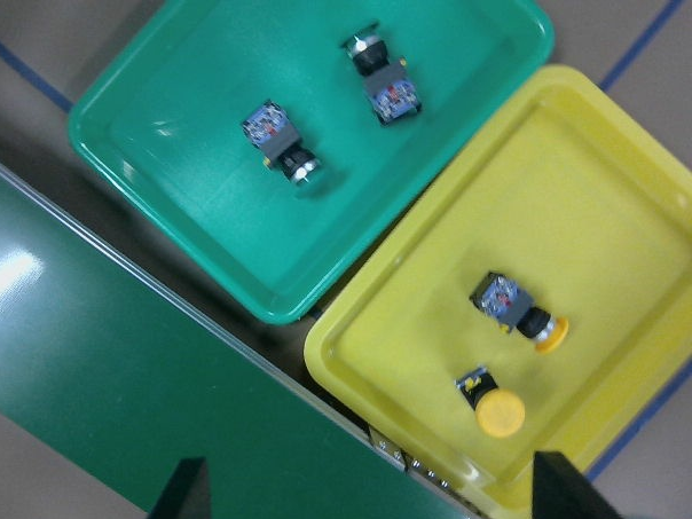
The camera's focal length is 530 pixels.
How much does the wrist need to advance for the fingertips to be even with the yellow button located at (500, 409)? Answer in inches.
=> Around 9.5 in forward.
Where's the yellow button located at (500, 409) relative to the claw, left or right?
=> That's right.
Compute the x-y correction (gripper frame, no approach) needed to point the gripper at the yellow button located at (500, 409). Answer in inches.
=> Move the gripper 4.7 in right and 2.7 in down.
